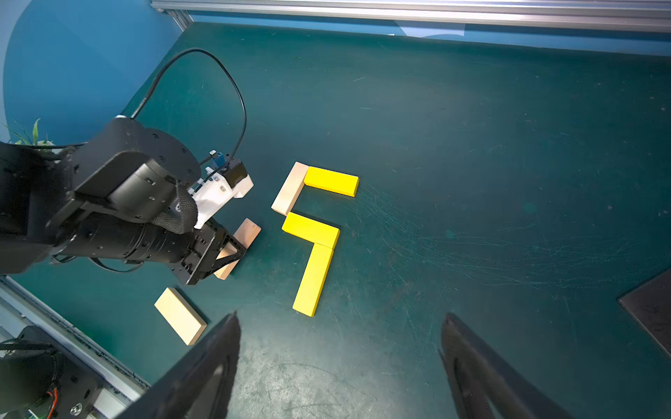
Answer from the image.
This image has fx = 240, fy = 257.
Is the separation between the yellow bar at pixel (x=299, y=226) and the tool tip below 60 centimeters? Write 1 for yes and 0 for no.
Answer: 1
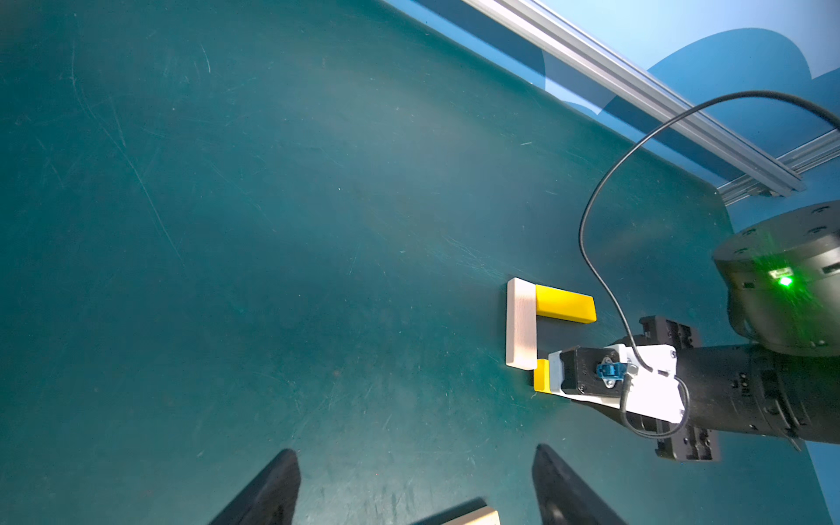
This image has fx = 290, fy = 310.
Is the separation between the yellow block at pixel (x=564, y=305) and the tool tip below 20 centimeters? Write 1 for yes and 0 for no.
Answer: 0
